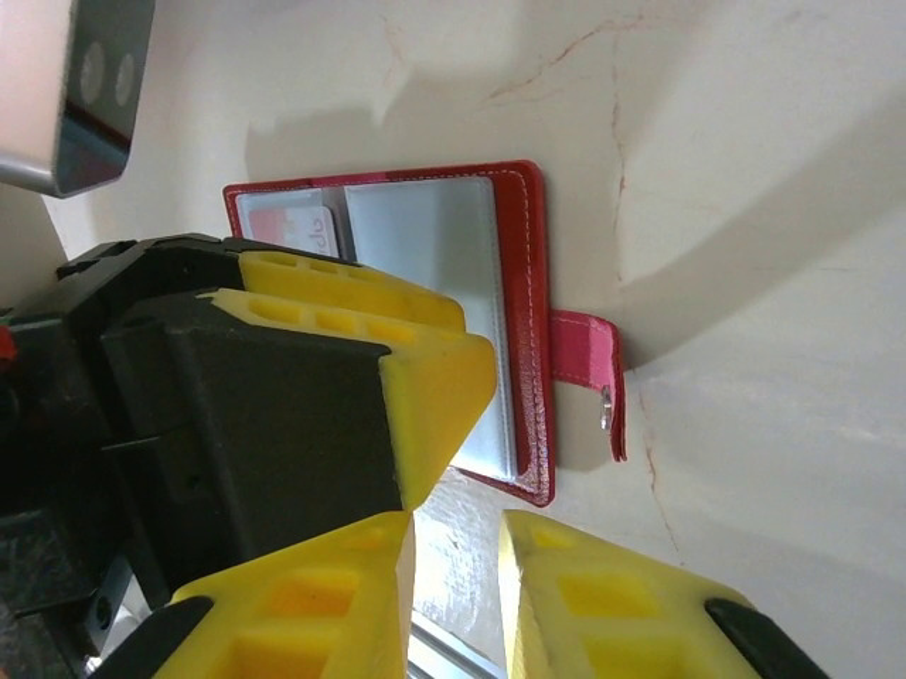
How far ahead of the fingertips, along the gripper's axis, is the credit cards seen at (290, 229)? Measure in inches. 5.5 inches.
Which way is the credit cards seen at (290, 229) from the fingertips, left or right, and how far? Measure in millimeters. 64 millimeters to the left.
